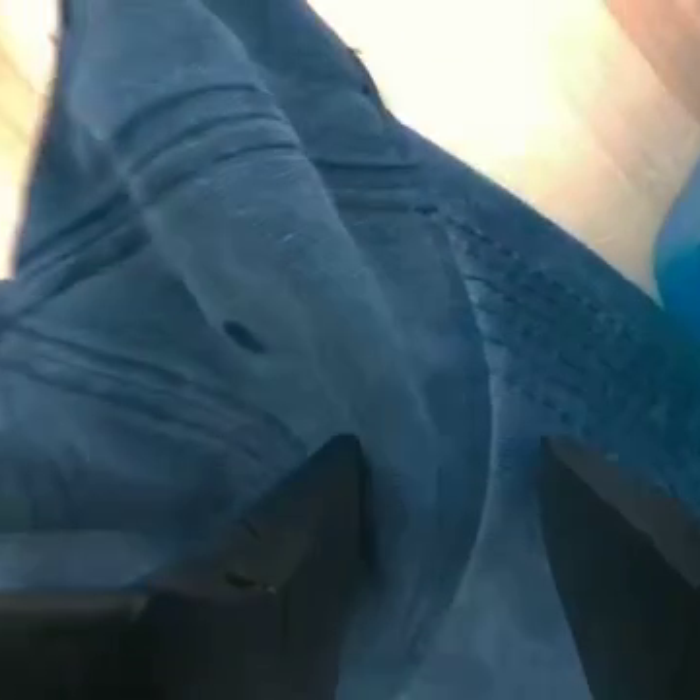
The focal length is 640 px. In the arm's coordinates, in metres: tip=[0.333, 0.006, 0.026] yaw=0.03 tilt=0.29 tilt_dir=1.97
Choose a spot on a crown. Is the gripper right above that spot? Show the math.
Crown: pixel (440, 477)
Going straight down, the gripper lands at: (458, 440)
Offset right in the picture ≈ -0.003 m
Offset up in the picture ≈ -0.007 m
Picture right, in the arm's axes = (cos(yaw), sin(yaw)) = (cos(0.03), sin(0.03)) = (1.000, 0.030)
Picture up, in the arm's axes = (-sin(yaw), cos(yaw)) = (-0.030, 1.000)
Move = offset right * picture right + offset up * picture up = -0.003 * (1.000, 0.030) + (-0.007) * (-0.030, 1.000) = (-0.003, -0.007) m
New position = tip + move = (0.333, 0.006) + (-0.003, -0.007) = (0.330, -0.001) m
Distance to move = sqrt((-0.003)^2 + (-0.007)^2) = 0.008 m
Lined up (within 0.02 m)? 0.008 < 0.02, so yes
